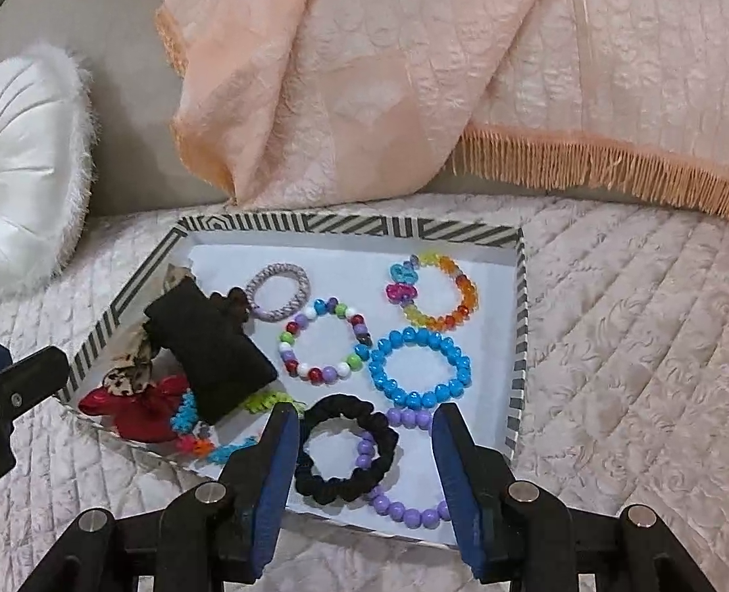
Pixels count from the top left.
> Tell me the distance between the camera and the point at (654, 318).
That's 24.9 cm.
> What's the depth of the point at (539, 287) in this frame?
It's about 29.2 cm away.
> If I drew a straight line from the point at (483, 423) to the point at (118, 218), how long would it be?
My estimate is 59.0 cm.
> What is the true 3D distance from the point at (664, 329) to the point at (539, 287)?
Straight line: 10.6 cm.
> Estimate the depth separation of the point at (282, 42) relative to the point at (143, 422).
Roughly 10.1 cm.
